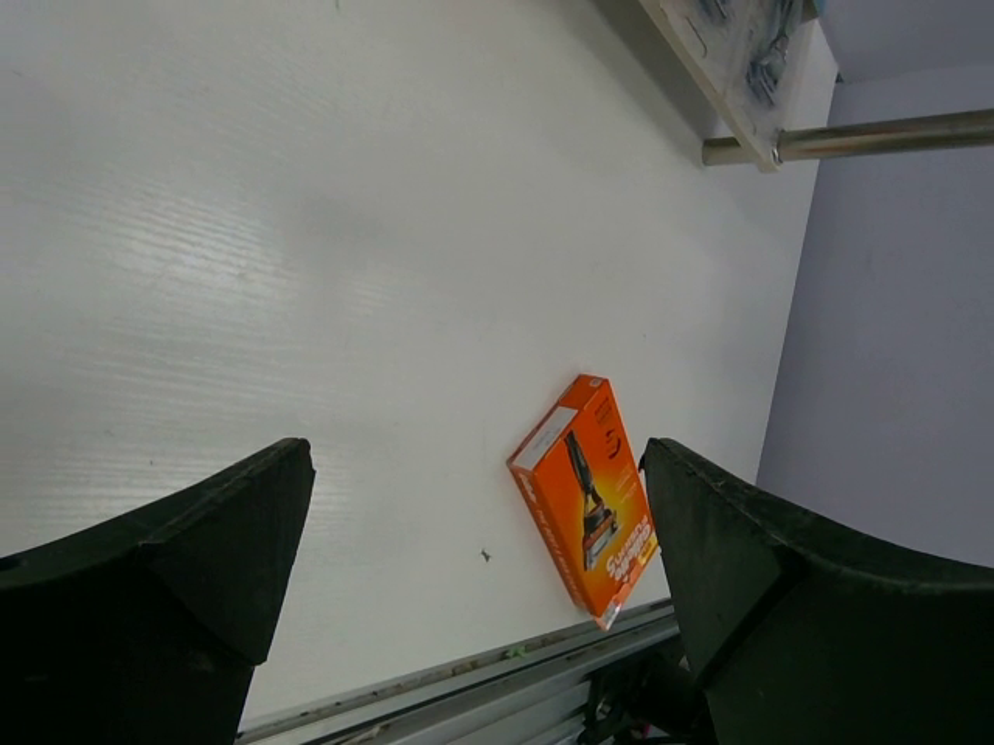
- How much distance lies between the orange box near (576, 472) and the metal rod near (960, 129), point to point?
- 0.363 meters.
